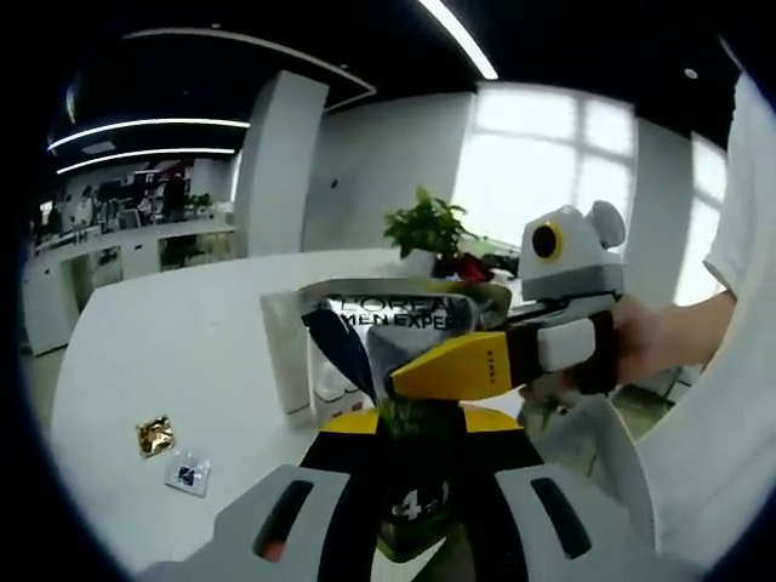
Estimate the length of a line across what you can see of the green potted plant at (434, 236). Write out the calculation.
True span ≈ 27.1 cm
Edge pixels: (410, 209), (452, 256)
Apparent span = √((452 - 410)² + (256 - 209)²) = 63 px
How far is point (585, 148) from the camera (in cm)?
157.5
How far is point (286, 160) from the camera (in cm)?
222.0
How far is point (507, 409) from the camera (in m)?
0.389
